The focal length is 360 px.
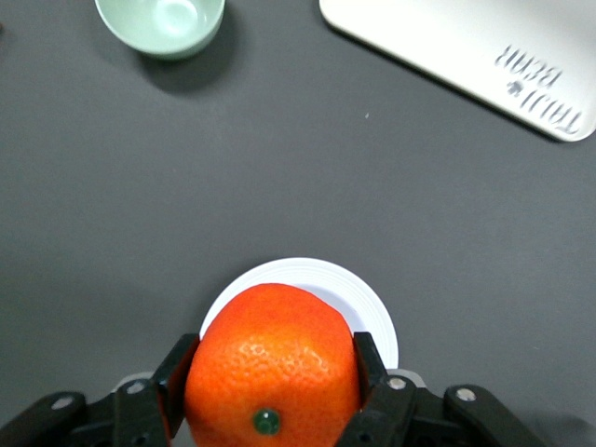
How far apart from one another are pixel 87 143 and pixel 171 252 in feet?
0.532

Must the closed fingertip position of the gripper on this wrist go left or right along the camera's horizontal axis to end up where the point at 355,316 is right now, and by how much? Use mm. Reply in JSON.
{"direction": "right", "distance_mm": 72}

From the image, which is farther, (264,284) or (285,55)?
(285,55)

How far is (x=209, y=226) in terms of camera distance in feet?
1.399

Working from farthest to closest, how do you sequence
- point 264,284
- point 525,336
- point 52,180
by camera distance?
point 525,336, point 52,180, point 264,284

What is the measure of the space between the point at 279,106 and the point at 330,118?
0.206 ft

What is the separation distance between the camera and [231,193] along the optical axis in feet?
1.408

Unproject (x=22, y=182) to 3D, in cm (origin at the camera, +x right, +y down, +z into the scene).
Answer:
(-32.2, -5.3, 41.4)

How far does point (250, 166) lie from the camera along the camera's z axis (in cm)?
43.1

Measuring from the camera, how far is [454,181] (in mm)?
447

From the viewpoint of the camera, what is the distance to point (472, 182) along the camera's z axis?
44.8 centimetres

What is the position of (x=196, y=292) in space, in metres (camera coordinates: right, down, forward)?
(-0.122, 0.077, 0.423)

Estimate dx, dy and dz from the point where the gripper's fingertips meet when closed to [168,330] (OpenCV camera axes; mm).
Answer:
(-145, 57, 255)

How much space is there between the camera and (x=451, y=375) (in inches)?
17.27

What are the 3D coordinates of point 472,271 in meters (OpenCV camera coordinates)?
(0.213, 0.054, 0.445)

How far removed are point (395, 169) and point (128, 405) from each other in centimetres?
39.7

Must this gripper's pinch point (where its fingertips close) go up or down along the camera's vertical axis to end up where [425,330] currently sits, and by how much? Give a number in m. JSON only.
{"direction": "down", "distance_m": 0.063}

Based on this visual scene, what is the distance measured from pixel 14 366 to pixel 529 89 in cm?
69.7

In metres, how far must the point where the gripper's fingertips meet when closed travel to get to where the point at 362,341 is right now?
0.044

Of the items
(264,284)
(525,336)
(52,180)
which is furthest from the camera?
(525,336)

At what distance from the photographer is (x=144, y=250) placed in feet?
1.380

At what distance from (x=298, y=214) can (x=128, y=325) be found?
0.774 feet

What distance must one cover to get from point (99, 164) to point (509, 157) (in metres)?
0.502

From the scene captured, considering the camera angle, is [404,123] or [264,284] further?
[404,123]

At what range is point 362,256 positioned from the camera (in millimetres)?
437

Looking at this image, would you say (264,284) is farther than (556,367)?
No

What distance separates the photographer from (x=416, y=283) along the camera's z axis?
440mm
